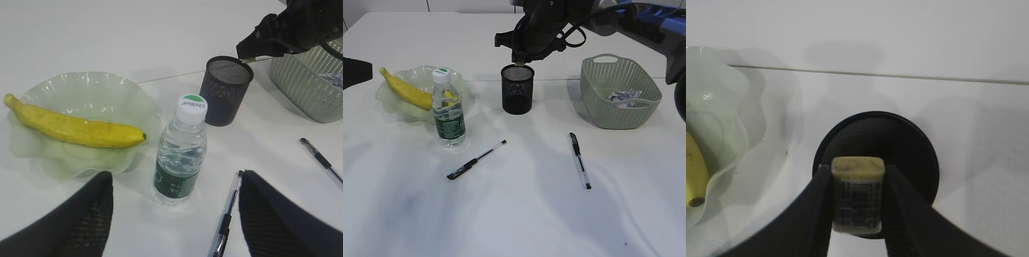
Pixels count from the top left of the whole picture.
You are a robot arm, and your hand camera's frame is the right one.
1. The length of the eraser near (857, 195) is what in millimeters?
Approx. 34 millimetres.
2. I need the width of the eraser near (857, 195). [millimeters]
Approx. 19 millimetres.
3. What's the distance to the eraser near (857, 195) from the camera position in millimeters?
Approx. 108 millimetres.
